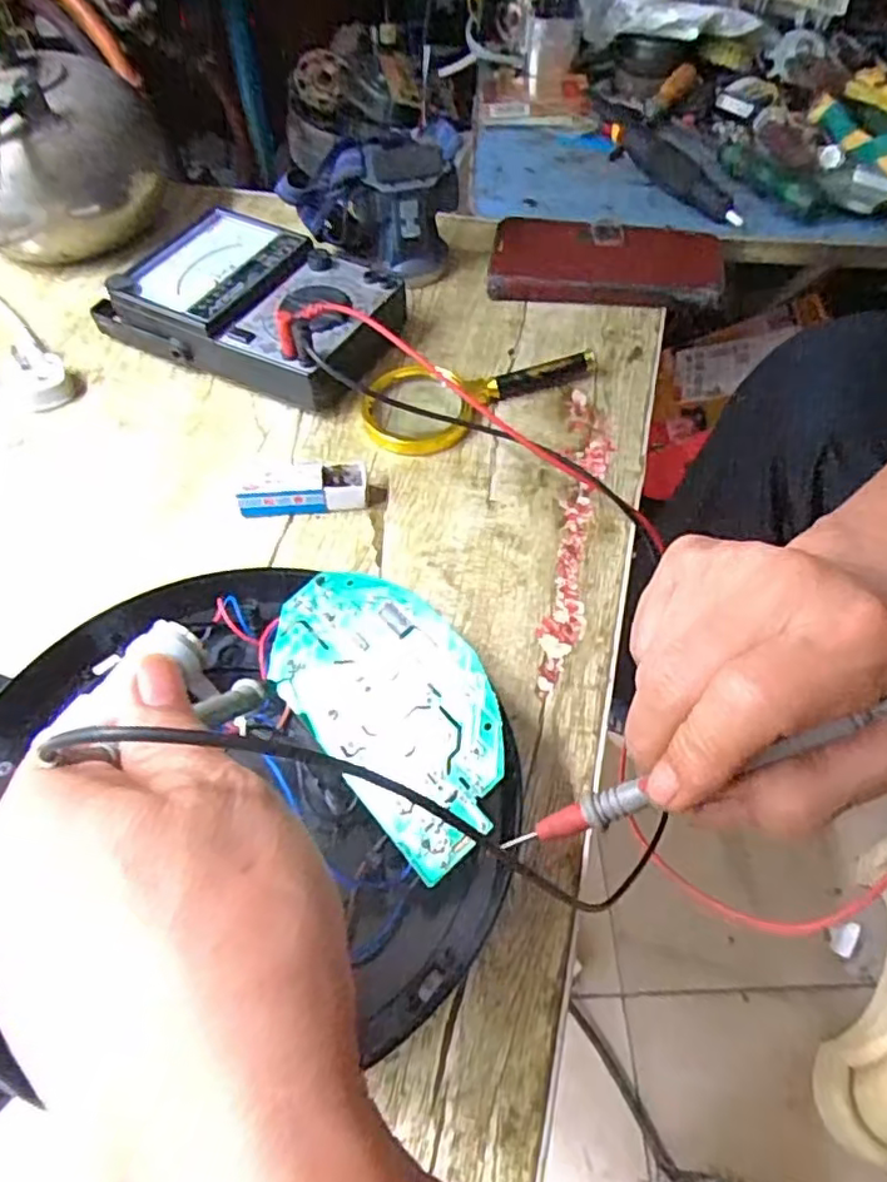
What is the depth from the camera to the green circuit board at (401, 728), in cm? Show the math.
Edge pixels: (302, 587), (492, 831)
Physical span across the view ~ 13.2 cm
Apparent span = sqrt((492 - 302)**2 + (831 - 587)**2) = 309 px
Focal length ~ 710 px
Depth = focal length * physical span / apparent span = 710 * 13.2 / 309 = 30.3 cm
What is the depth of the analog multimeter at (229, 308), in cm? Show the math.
Edge pixels: (118, 272), (375, 365)
Physical span across the view ~ 18.3 cm
Apparent span = sqrt((375 - 118)**2 + (365 - 272)**2) = 273 px
Depth = focal length * physical span / apparent span = 710 * 18.3 / 273 = 47.6 cm
